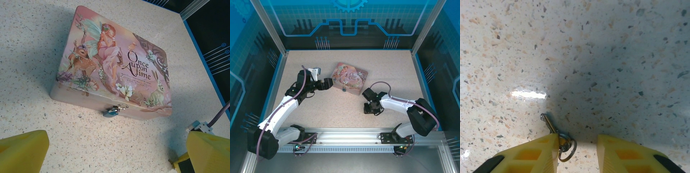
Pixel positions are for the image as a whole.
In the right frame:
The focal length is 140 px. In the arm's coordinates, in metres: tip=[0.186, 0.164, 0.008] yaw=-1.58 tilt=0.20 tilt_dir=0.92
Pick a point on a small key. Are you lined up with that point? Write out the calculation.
Small key: pixel (549, 124)
Spot straight below the gripper: (578, 139)
Gap right in the picture ≈ -0.018 m
Gap up in the picture ≈ 0.012 m
Picture right, in the arm's axes = (cos(yaw), sin(yaw)) = (cos(-1.58), sin(-1.58)) = (-0.009, -1.000)
Picture up, in the arm's axes = (-sin(yaw), cos(yaw)) = (1.000, -0.009)
Move = gap right × picture right + gap up × picture up = -0.018 × (-0.009, -1.000) + 0.012 × (1.000, -0.009) = (0.012, 0.018) m
Goal = tip + move = (0.186, 0.164) + (0.012, 0.018) = (0.198, 0.182) m
Distance to move = √(0.012² + 0.018²) = 0.022 m
Lined up (within 0.02 m)? 0.022 ≥ 0.02, so no
